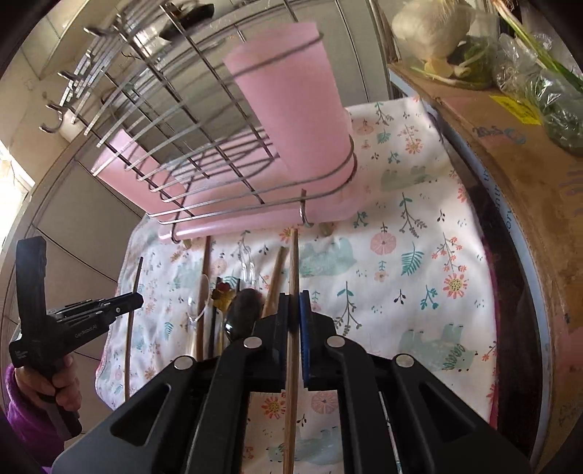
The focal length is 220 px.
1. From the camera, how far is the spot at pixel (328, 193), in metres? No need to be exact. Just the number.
0.18
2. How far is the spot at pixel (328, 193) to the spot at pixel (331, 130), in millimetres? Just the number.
58
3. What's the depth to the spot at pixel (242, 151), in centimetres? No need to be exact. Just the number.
28
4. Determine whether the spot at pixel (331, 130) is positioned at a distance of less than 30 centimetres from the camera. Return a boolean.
true
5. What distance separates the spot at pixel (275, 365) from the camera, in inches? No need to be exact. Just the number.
3
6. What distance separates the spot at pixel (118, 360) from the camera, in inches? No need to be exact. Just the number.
9
